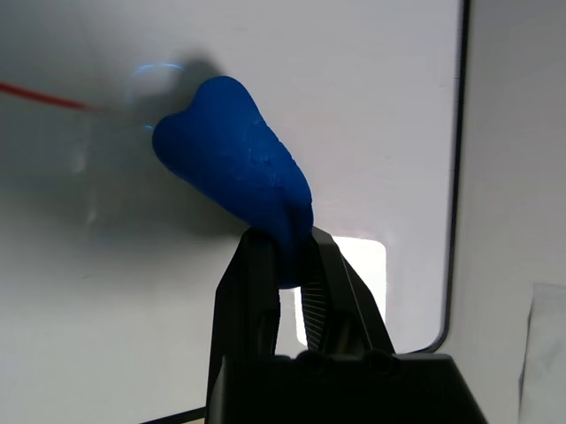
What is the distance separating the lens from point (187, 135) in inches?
4.47

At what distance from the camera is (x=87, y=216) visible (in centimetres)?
14.1

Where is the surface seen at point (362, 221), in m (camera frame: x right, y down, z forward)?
(0.048, 0.005, 0.198)

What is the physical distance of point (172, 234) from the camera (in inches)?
6.19

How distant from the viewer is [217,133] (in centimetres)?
11.4

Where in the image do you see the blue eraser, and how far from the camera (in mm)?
[234, 172], 115 mm

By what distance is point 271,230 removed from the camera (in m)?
0.119

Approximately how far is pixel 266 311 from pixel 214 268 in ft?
0.296

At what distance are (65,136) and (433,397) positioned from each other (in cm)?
14.1

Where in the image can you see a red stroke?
(44,96)

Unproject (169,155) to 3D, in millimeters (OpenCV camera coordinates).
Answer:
(-36, -19, 115)

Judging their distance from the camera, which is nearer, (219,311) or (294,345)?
(219,311)

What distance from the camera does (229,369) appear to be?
2.44 inches

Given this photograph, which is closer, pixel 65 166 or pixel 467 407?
pixel 467 407

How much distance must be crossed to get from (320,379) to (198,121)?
0.281ft

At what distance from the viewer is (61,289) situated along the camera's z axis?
14.4cm

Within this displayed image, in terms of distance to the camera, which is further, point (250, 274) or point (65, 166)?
point (65, 166)

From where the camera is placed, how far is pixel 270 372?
6.2 centimetres
